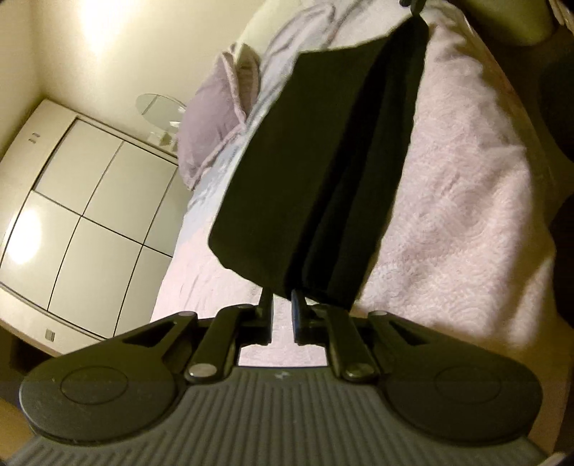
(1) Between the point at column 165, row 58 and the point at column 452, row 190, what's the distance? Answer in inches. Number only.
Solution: 62.8
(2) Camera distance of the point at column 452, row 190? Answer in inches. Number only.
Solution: 5.9
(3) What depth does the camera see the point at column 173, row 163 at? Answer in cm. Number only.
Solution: 185.7
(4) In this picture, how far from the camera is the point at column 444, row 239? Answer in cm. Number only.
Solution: 14.5
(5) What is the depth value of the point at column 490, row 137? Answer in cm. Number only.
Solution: 13.8
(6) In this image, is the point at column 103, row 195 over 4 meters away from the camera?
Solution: nope
